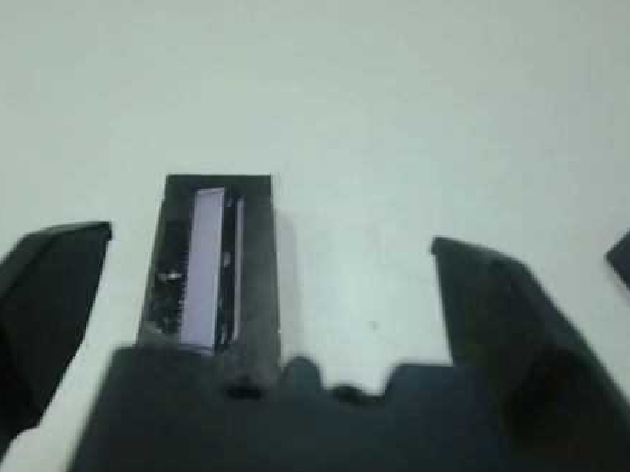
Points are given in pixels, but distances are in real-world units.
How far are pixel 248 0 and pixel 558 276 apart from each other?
14.71 inches

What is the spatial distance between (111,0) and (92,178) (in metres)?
0.265

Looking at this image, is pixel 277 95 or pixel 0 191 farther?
pixel 277 95

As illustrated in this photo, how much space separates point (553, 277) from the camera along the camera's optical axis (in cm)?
22.9

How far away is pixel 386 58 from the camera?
1.224 ft

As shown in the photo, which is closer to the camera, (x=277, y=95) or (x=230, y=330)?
(x=230, y=330)

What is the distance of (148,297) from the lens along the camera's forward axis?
16.5 cm

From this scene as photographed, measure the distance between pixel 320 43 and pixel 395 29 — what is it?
0.077 m

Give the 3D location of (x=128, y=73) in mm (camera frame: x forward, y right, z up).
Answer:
(329, -145, 126)

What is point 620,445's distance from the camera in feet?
0.202

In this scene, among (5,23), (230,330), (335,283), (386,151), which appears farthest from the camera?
(5,23)

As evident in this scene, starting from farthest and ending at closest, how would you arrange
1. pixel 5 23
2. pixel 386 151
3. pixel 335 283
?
pixel 5 23, pixel 386 151, pixel 335 283

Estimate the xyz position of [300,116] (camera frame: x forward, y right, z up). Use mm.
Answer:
(305, -11, 82)

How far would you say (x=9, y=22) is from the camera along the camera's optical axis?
0.374 metres

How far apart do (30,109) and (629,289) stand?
38.0 cm

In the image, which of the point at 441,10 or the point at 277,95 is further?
the point at 441,10

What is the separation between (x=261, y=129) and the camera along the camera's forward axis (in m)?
0.290

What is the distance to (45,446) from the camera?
0.143 meters

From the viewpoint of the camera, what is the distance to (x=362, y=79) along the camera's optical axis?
345 mm

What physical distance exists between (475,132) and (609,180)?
0.086 metres

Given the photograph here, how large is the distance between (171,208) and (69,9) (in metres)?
0.327

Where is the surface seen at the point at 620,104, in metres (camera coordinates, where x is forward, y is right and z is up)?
(0.355, 0.231, 0.099)

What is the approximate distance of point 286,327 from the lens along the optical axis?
0.624 feet
